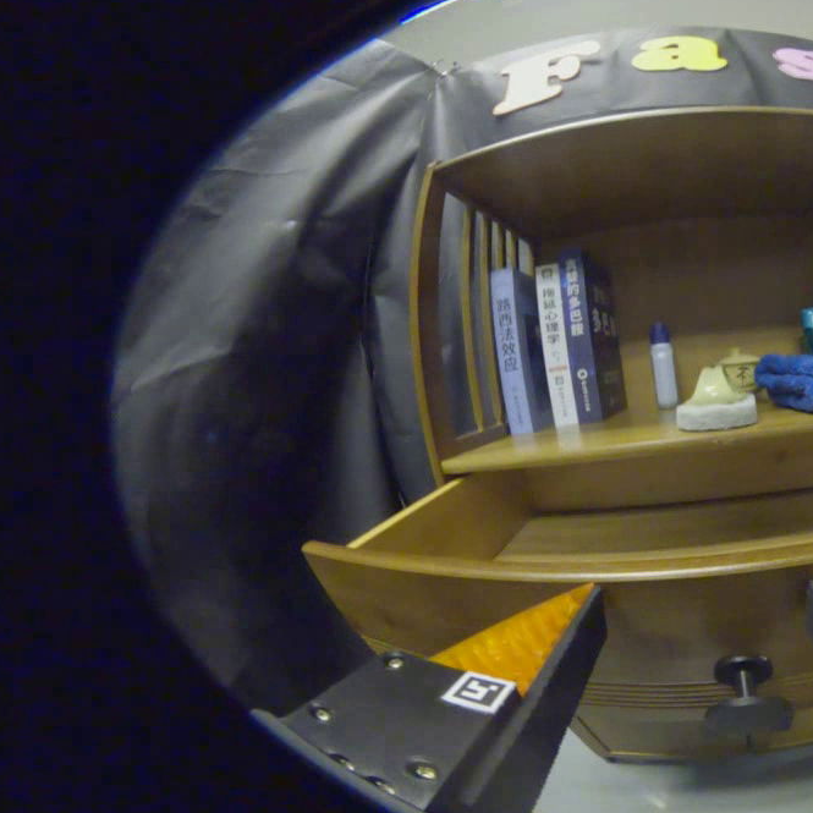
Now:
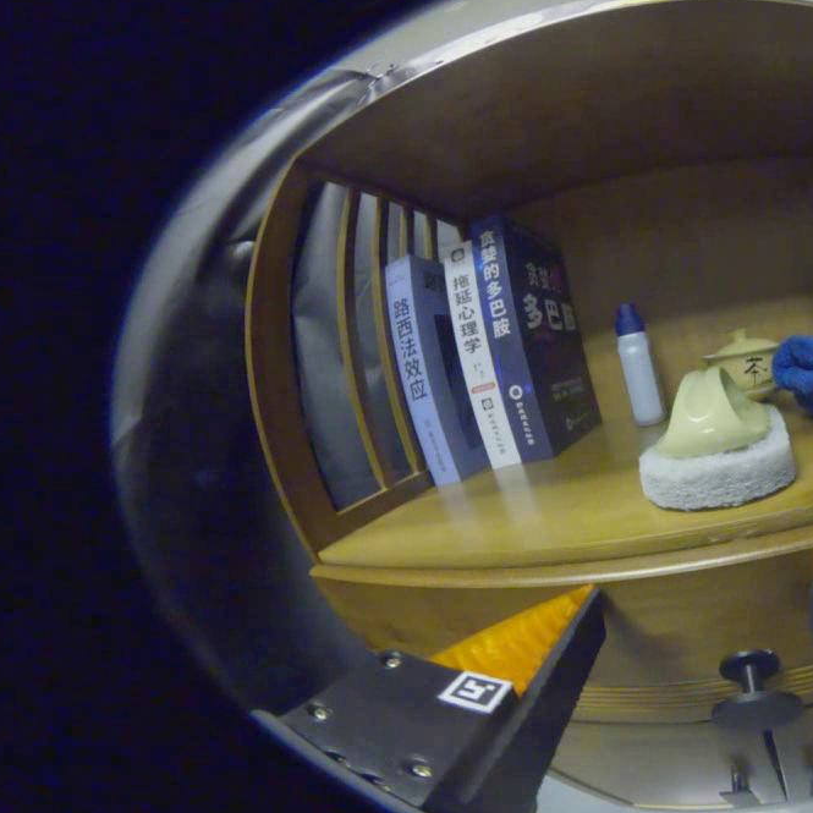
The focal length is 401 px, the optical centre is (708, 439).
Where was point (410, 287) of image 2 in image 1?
[511, 292]
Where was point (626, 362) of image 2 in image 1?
[656, 363]
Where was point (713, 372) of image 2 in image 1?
[716, 369]
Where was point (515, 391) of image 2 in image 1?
[581, 373]
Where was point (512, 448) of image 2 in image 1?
[573, 412]
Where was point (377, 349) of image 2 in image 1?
[481, 331]
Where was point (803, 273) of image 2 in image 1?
[787, 304]
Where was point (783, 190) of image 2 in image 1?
[780, 242]
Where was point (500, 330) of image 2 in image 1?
[576, 331]
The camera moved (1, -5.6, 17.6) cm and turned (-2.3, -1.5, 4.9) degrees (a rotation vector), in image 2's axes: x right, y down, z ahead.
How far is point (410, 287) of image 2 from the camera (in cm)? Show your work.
Match in image 1: (511, 292)
Lens distortion: too large to triangulate
Depth by eye ≈ 26.3 cm
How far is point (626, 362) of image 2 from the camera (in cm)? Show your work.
Match in image 1: (656, 363)
Lens distortion: too large to triangulate
Depth by eye ≈ 37.6 cm
